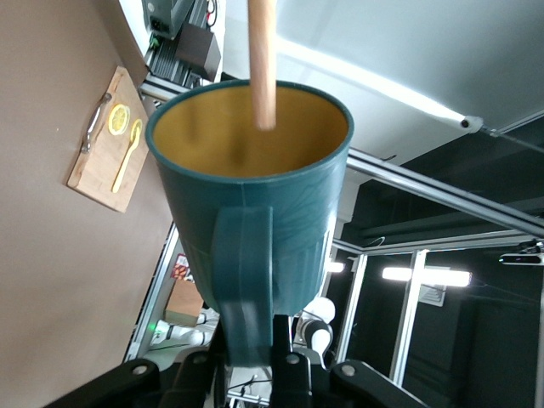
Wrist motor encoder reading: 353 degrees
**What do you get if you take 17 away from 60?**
Taking 17 away from 60 leaves 43.

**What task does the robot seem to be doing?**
Stirring a drink

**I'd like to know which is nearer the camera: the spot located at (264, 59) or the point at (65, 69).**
The spot located at (264, 59)

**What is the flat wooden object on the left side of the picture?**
A cutting board

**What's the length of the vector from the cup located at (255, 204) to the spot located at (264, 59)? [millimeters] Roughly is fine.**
58mm

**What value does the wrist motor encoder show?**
353 degrees

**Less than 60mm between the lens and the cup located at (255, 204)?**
No

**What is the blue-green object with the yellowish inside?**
Mug

